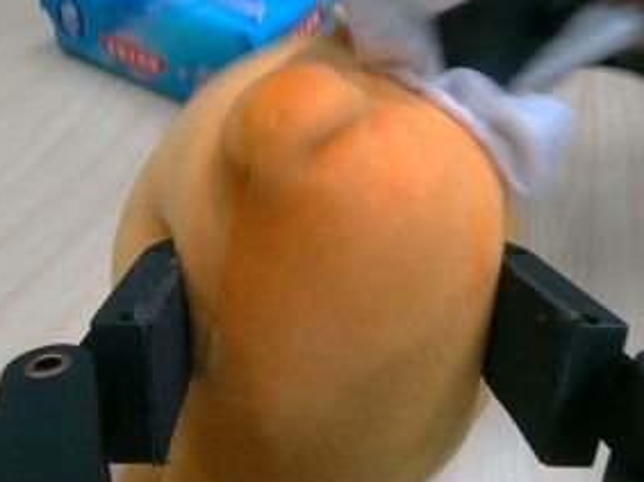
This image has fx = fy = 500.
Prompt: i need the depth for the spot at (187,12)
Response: I'd estimate 27.6 cm.

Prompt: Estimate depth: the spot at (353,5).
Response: That's 9.6 cm.

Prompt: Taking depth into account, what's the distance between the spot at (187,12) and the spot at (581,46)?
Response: Around 23.3 cm, point to point.

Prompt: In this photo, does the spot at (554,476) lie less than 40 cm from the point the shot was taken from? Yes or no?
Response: yes

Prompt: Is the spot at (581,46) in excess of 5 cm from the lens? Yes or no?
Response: yes

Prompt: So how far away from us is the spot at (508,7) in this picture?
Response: 9.7 cm.

